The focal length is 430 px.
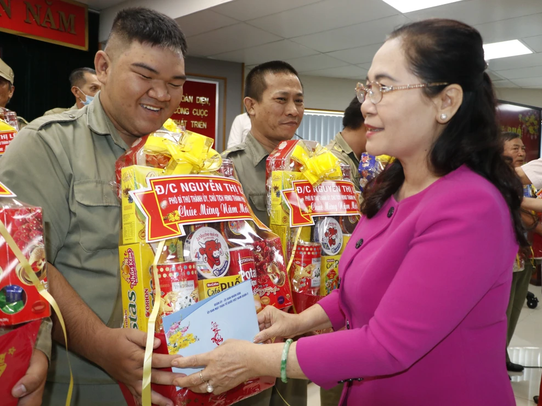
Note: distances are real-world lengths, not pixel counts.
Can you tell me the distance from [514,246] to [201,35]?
5.67m

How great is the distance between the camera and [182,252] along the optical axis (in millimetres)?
1020

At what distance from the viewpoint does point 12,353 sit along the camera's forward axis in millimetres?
788

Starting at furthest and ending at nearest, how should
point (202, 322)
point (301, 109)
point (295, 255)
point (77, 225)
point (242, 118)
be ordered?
point (242, 118), point (301, 109), point (295, 255), point (77, 225), point (202, 322)

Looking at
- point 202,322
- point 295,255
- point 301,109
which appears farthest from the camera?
point 301,109

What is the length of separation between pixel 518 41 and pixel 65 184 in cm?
671

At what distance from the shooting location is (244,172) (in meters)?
2.00

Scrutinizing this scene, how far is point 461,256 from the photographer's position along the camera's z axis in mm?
913

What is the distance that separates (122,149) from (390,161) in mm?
937

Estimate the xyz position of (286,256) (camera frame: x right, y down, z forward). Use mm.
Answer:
(51, 179, 1453)

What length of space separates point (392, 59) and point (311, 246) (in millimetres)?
634

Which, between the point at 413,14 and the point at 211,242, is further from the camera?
the point at 413,14

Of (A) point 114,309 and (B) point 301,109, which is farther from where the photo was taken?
(B) point 301,109

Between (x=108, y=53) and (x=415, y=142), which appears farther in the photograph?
(x=108, y=53)

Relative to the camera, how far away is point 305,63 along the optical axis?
7.35 meters

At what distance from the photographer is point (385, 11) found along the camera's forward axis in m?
5.09

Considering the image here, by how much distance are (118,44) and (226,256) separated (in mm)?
736

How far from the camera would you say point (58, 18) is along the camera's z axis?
5454 millimetres

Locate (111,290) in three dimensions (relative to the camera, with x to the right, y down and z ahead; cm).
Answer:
(-45, 25, 122)

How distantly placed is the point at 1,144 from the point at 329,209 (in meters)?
1.48

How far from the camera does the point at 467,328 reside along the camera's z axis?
102cm

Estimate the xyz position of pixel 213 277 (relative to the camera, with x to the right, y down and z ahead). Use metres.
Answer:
(-0.14, 0.18, 1.03)

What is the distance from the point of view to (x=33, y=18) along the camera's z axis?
5.24 meters
